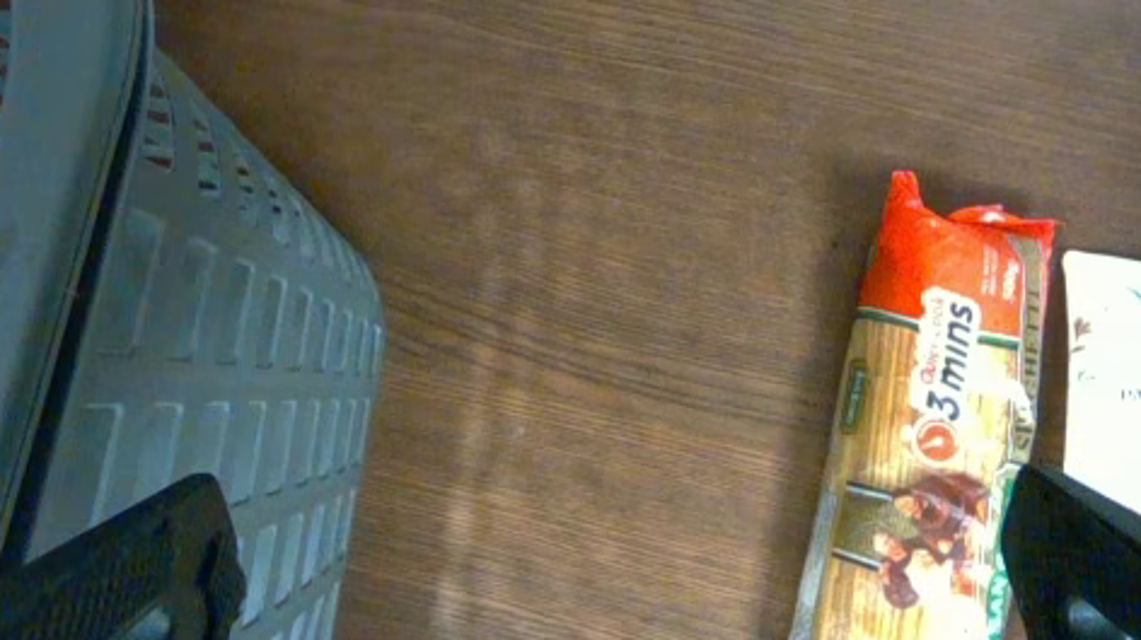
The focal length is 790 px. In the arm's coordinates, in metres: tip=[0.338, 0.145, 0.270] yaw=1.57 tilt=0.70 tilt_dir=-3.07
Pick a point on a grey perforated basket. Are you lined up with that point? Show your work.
Grey perforated basket: pixel (71, 153)
Going straight down, the gripper lands at: (653, 454)
Error right in the picture ≈ -0.063 m
Error up in the picture ≈ 0.040 m
Picture right, in the arm's axes = (cos(yaw), sin(yaw)) = (cos(1.57), sin(1.57)) = (0.001, 1.000)
Picture up, in the arm's axes = (-sin(yaw), cos(yaw)) = (-1.000, 0.001)
Move = error right × picture right + error up × picture up = -0.063 × (0.001, 1.000) + 0.040 × (-1.000, 0.001) = (-0.040, -0.063) m
Goal = tip + move = (0.338, 0.145) + (-0.040, -0.063) = (0.298, 0.082) m
Length of the move = √((-0.040)² + (-0.063)²) = 0.075 m
Lined up (within 0.02 m)? 0.075 ≥ 0.02, so no
